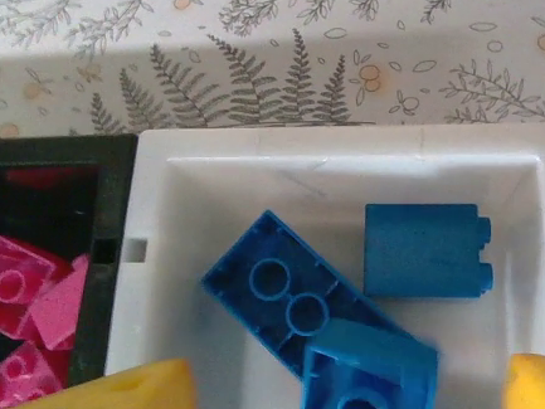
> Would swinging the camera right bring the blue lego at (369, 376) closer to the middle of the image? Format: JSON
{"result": "yes"}
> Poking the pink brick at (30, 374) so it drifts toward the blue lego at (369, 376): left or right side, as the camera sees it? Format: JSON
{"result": "left"}
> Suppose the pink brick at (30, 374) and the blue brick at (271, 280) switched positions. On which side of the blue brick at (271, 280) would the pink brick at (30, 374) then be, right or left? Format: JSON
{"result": "right"}
